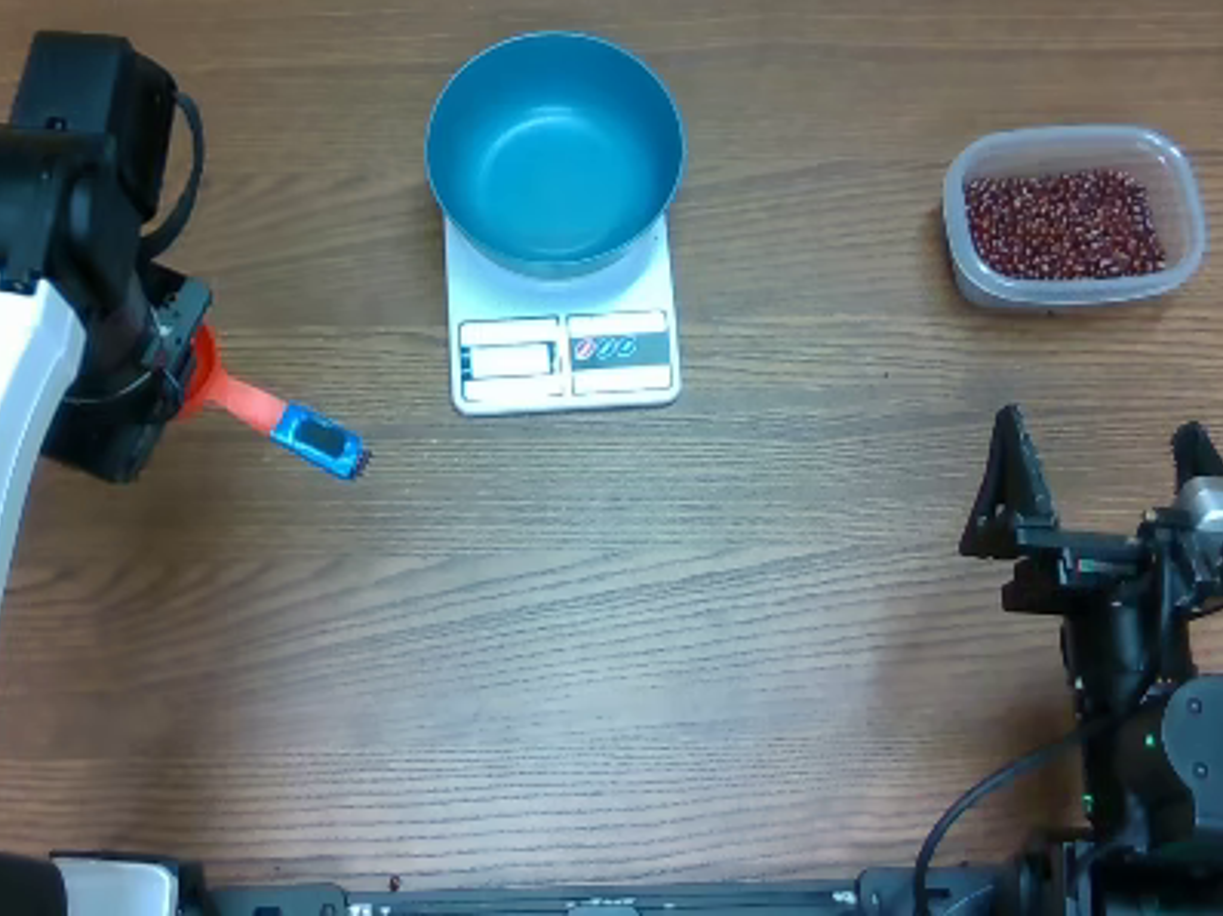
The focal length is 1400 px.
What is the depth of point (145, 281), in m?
0.661
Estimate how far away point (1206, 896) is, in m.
0.635
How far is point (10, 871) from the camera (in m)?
0.436
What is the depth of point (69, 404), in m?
0.628
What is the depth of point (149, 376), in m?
0.630
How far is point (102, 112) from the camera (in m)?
0.549
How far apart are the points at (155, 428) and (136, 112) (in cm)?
15.3
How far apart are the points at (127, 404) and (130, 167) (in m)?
0.119
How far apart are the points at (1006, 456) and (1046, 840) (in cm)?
19.5
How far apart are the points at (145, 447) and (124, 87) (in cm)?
17.0
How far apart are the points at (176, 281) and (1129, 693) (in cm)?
49.3
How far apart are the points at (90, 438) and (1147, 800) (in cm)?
50.2
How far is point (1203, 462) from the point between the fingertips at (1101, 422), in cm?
5.3
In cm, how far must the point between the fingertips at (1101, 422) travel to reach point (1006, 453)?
5.6
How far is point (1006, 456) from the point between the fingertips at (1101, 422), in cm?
5.6
